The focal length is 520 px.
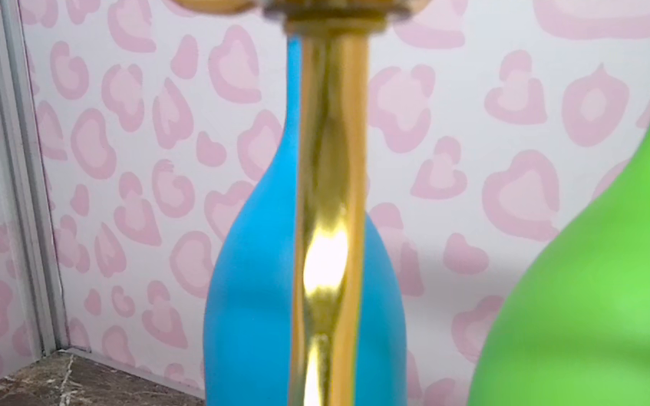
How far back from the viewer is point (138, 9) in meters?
0.54

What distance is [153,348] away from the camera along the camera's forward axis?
23.90 inches

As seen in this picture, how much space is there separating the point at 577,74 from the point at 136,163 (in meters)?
0.43

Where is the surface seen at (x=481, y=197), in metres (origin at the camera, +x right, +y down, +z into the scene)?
(0.125, 0.000, 0.428)

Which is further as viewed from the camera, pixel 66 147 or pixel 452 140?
pixel 66 147

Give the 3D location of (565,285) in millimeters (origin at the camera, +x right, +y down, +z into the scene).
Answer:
(60, 20, 130)

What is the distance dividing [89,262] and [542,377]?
2.029ft

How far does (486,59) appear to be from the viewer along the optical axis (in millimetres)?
416

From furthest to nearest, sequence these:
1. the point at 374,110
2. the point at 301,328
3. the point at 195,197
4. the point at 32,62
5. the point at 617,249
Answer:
the point at 32,62 > the point at 195,197 > the point at 374,110 > the point at 617,249 > the point at 301,328

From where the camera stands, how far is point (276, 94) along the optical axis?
493 millimetres

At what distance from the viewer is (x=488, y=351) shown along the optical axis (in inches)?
5.69

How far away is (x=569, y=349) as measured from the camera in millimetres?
122

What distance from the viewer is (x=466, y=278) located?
43.9cm

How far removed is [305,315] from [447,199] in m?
0.39

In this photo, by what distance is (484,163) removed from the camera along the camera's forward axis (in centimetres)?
42.4

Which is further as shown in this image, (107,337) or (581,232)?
(107,337)

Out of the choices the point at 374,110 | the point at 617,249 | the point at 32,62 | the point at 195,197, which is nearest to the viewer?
the point at 617,249

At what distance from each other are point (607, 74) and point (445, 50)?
11.3 cm

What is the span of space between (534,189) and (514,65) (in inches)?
3.40

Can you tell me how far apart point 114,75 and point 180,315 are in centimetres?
25.3

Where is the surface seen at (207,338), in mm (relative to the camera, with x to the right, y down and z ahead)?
(-41, 45, 172)

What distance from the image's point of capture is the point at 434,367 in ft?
1.50

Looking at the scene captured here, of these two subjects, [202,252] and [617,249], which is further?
[202,252]
